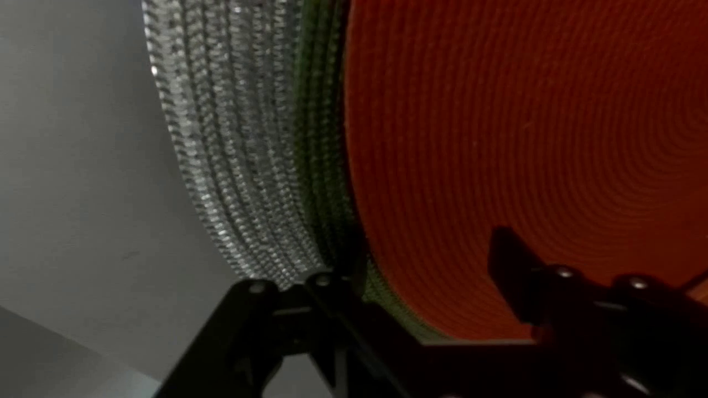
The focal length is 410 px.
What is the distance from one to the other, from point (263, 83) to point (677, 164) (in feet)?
0.677

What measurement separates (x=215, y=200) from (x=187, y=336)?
77 mm

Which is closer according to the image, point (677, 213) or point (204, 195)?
point (204, 195)

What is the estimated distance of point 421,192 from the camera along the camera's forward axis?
15.2cm

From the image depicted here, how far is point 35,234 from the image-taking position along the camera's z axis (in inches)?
5.16

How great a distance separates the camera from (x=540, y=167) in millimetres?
174

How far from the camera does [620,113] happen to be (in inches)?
7.12

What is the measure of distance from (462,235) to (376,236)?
0.135ft

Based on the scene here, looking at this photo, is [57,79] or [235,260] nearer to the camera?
[57,79]

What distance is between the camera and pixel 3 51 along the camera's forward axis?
0.104 meters

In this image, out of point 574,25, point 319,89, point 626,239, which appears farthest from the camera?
point 626,239

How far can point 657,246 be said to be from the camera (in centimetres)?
22.5

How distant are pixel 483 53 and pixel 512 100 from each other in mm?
25

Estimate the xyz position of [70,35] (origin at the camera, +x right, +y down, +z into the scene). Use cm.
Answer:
(-7.5, -4.4, 10.7)

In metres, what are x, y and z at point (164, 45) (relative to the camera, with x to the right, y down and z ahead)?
(-0.049, -0.040, 0.104)

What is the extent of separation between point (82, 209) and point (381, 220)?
0.100 meters

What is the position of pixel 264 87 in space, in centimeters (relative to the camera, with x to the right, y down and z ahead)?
(-2.6, -3.3, 11.8)

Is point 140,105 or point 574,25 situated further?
point 574,25

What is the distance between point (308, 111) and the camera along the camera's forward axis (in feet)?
0.398

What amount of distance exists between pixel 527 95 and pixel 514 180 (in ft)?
0.114

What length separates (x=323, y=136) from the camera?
0.414 feet

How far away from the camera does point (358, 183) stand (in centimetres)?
13.7

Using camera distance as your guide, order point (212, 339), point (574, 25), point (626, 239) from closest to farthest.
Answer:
1. point (212, 339)
2. point (574, 25)
3. point (626, 239)
